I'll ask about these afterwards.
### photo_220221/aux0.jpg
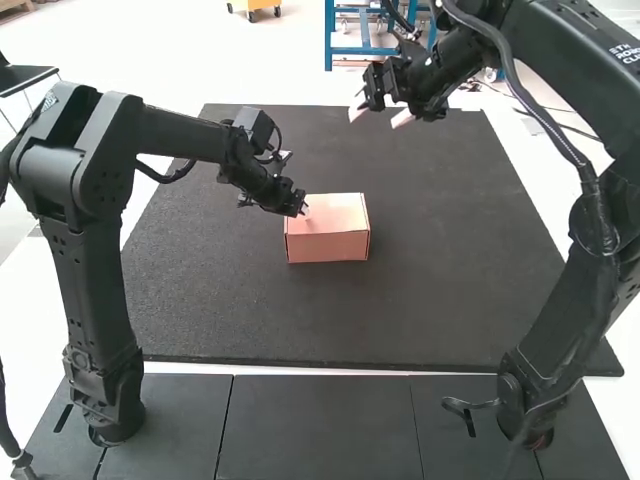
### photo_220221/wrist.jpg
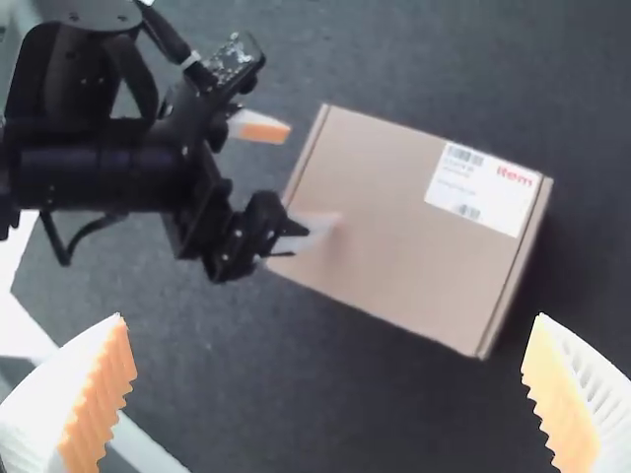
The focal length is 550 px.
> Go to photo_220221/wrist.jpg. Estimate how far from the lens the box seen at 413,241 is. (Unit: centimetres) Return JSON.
{"result_cm": 35.3}
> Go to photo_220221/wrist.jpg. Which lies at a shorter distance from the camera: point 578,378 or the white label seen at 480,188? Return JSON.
{"result": "point 578,378"}
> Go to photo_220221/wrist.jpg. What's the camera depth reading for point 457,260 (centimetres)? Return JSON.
{"result_cm": 33.9}
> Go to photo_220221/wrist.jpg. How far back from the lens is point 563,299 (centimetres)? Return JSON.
{"result_cm": 39.2}
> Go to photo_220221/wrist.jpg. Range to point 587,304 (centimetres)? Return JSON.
{"result_cm": 38.4}
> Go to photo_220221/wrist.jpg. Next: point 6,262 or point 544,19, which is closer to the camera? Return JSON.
{"result": "point 544,19"}
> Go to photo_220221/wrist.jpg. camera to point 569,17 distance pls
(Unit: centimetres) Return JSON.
{"result_cm": 42.8}
